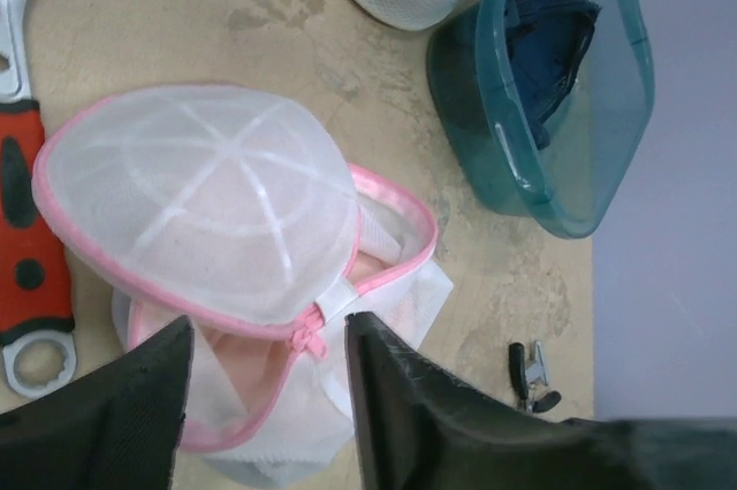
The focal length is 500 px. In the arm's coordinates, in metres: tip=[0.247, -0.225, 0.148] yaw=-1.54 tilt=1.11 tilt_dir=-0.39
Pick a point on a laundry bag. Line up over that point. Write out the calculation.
Laundry bag: pixel (203, 194)
Spot straight below the gripper: (127, 314)
Offset right in the image ≈ 0.008 m
Offset up in the image ≈ 0.051 m
Image right, in the arm's axes = (cos(yaw), sin(yaw)) = (cos(-1.54), sin(-1.54)) = (0.031, -1.000)
Image up, in the arm's axes = (-sin(yaw), cos(yaw)) = (1.000, 0.031)
Move = offset right × image right + offset up × image up = 0.008 × (0.031, -1.000) + 0.051 × (1.000, 0.031) = (0.051, -0.006) m
Goal = tip + move = (0.247, -0.225) + (0.051, -0.006) = (0.298, -0.231) m
Length of the move = √(0.051² + (-0.006)²) = 0.051 m
Lined up before the move (within 0.02 m)? 0.051 ≥ 0.02, so no
